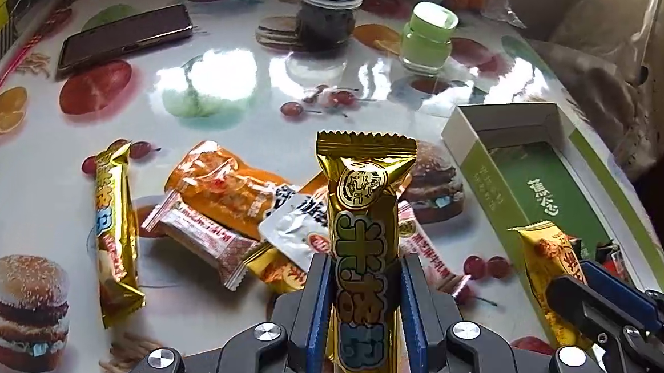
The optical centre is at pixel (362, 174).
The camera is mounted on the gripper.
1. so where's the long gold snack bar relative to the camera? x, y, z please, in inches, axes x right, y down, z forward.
(0.0, 0.7, 4.5)
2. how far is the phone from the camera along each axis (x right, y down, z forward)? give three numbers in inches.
(-10.1, -5.9, 11.7)
